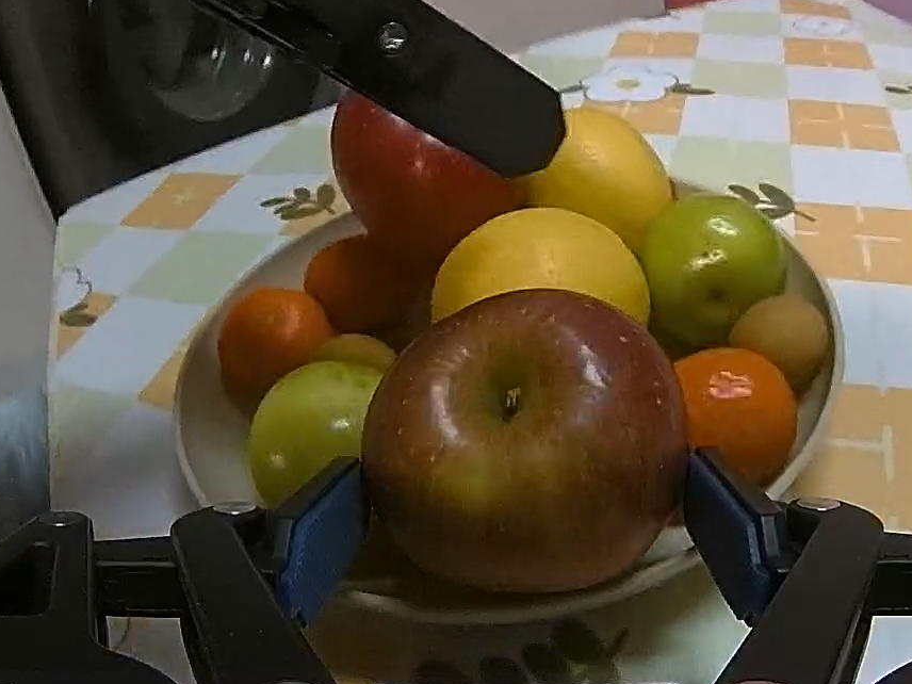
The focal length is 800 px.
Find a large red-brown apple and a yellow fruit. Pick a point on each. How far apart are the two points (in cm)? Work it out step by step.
Large red-brown apple: at (524, 434), depth ≈ 12.4 cm
Yellow fruit: at (542, 246), depth ≈ 20.0 cm
Offset in the image plane ≈ 3.3 cm
Depth offset = 20.0 - 12.4 = 7.6 cm
Straight-line distance = √(offset in the image plane² + depth offset²) = √(3.3² + 7.6²) = 8.3 cm
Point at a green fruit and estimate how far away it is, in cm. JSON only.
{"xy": [714, 256], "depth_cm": 22.2}
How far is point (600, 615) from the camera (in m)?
0.176
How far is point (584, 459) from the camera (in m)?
0.122
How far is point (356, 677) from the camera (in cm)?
16.8
